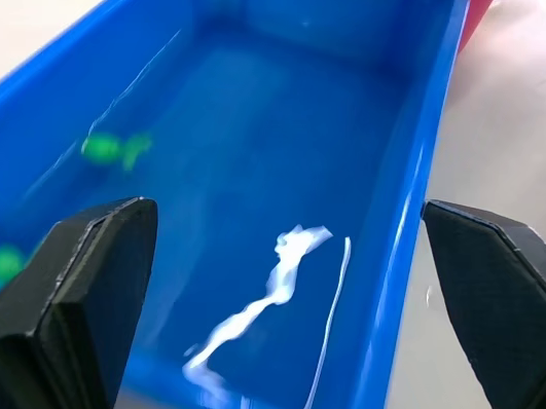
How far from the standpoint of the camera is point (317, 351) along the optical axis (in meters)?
0.178

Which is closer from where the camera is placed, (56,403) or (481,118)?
(56,403)

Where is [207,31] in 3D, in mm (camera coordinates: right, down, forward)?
(-51, -135, 320)

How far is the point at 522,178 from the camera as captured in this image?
0.928 feet

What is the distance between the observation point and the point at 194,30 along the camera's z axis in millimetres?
307

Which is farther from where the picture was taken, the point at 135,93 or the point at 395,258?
the point at 135,93

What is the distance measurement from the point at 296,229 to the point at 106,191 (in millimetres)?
108

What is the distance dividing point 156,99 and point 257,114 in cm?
6.8

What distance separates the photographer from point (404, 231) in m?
0.157

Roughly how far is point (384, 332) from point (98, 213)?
0.317 ft

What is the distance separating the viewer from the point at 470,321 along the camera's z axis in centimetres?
8.1

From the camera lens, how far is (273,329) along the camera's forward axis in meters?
0.186

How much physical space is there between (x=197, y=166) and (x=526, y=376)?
0.684 ft

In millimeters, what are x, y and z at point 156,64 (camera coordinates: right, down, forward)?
(-77, -93, 272)

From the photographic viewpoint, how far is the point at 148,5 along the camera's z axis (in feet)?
0.814

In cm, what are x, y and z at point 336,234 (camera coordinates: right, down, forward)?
(3.5, 1.7, 22.1)

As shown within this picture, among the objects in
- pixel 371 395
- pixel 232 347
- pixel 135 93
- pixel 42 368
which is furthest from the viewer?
pixel 135 93

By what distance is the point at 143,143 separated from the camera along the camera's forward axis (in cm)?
25.1

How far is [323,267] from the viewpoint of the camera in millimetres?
207

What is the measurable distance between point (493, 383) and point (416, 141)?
134 millimetres

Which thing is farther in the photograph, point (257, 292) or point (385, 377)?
point (257, 292)

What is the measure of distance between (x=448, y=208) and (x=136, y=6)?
0.727ft

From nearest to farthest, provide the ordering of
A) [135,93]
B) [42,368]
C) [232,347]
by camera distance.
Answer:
[42,368] < [232,347] < [135,93]
